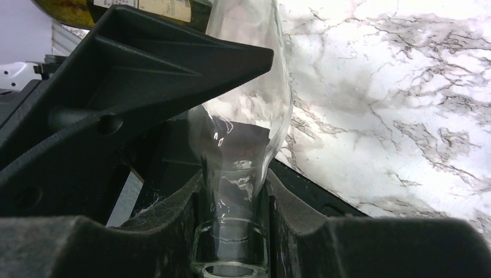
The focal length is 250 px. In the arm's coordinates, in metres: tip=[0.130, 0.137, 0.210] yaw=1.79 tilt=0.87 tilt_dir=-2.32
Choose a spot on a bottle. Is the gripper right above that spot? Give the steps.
Bottle: pixel (77, 14)
Spot straight below the gripper: (333, 129)
Gap right in the image ~ -0.205 m
Gap up in the image ~ 0.125 m
Image right, in the arm's axes = (cos(yaw), sin(yaw)) = (cos(1.79), sin(1.79)) = (-0.217, 0.976)
Image up, in the arm's axes = (-sin(yaw), cos(yaw)) = (-0.976, -0.217)
Move = gap right * image right + gap up * image up = -0.205 * (-0.217, 0.976) + 0.125 * (-0.976, -0.217) = (-0.078, -0.227) m
New position = tip + move = (0.130, 0.137) + (-0.078, -0.227) = (0.052, -0.090) m
Length of the move = sqrt((-0.078)**2 + (-0.227)**2) = 0.240 m
Lined up (within 0.02 m)? 0.240 >= 0.02, so no
